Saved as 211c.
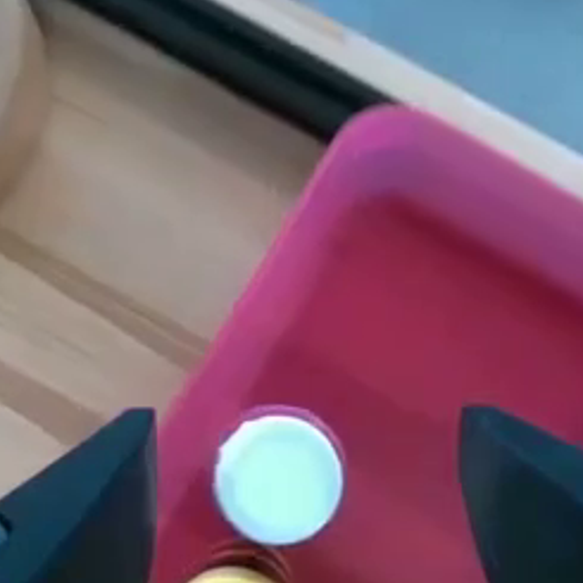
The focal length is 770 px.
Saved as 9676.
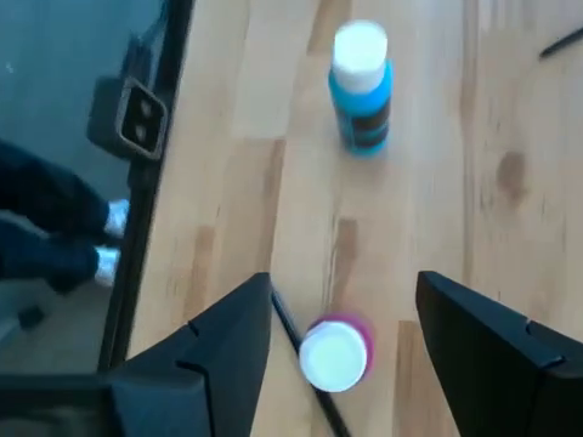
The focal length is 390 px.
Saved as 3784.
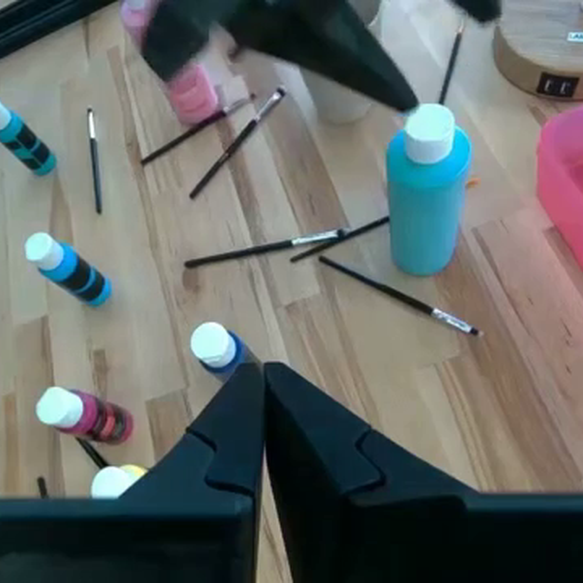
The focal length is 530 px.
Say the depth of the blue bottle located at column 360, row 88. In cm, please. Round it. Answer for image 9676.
It's about 20 centimeters away.
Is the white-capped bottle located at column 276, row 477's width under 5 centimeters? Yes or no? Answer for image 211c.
yes
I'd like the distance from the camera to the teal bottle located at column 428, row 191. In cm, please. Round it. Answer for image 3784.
Around 32 centimeters.
